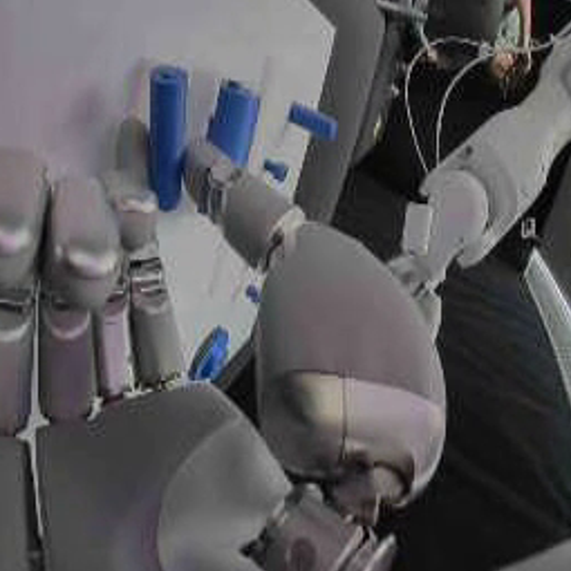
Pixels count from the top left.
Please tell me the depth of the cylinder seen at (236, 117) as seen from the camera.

5.7 inches.

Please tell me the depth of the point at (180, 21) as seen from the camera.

4.3 inches.

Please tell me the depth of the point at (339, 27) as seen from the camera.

11.3 inches.

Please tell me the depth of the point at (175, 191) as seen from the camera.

5.2 inches.

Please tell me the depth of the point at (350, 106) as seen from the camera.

17.3 inches.

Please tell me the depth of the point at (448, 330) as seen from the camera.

63.0 inches.

